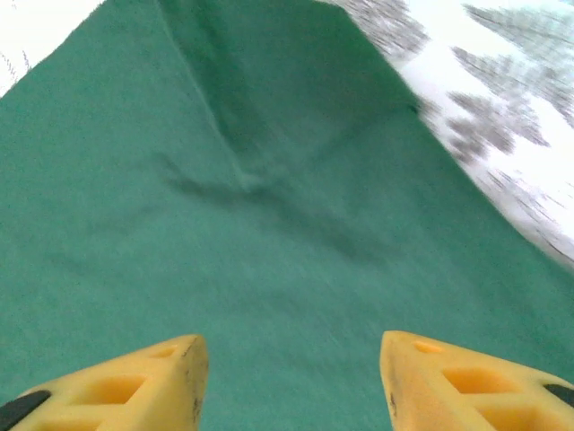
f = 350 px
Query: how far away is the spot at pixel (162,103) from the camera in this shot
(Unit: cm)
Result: The spot at pixel (162,103) is at a depth of 21.6 cm.
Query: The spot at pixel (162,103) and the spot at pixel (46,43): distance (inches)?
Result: The 3D distance between the spot at pixel (162,103) and the spot at pixel (46,43) comes to 4.4 in.
